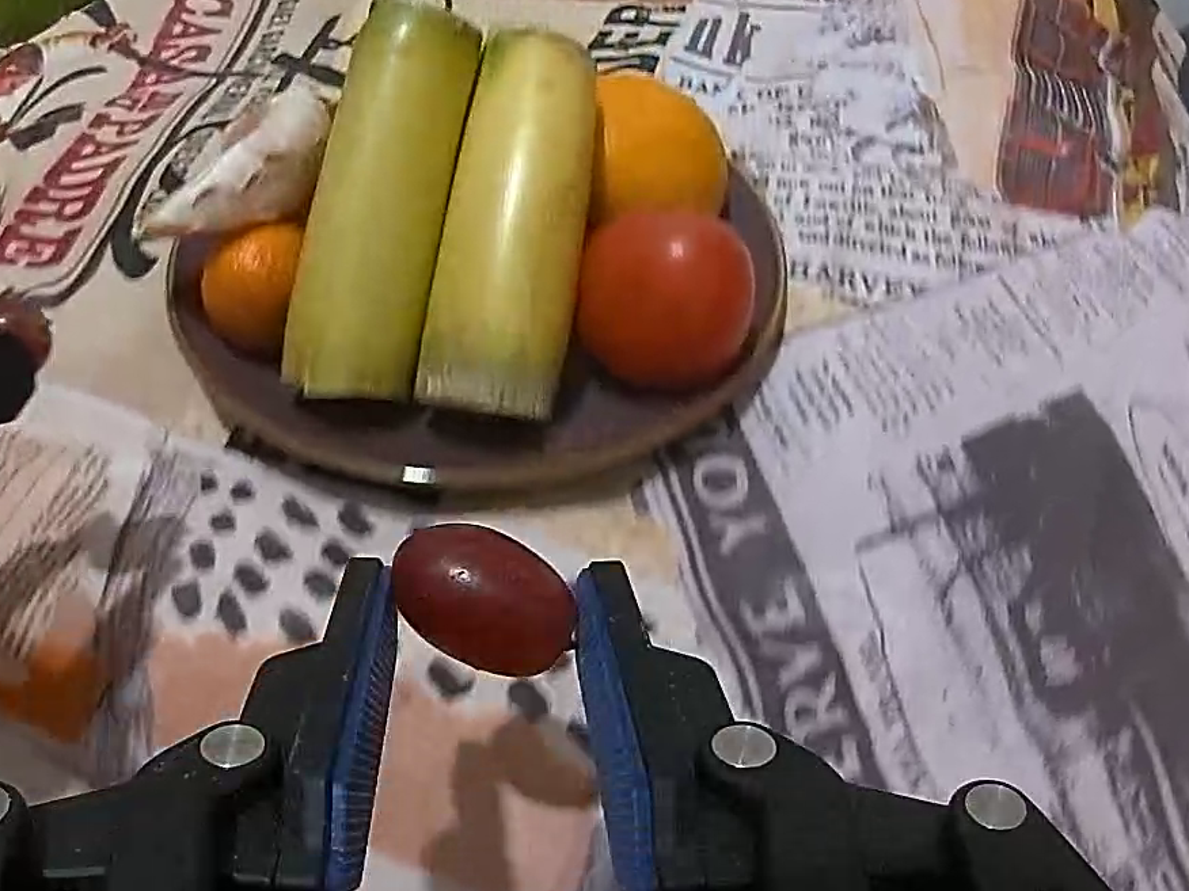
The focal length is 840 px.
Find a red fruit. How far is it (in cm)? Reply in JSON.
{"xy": [482, 598], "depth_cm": 11.3}
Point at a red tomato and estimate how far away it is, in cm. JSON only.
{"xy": [671, 280], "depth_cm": 20.2}
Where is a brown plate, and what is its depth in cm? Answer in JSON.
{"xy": [603, 426], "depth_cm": 20.8}
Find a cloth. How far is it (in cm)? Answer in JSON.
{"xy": [1138, 586], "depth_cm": 17.0}
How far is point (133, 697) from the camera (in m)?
0.183
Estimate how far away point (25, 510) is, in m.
0.223
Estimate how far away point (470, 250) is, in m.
0.209
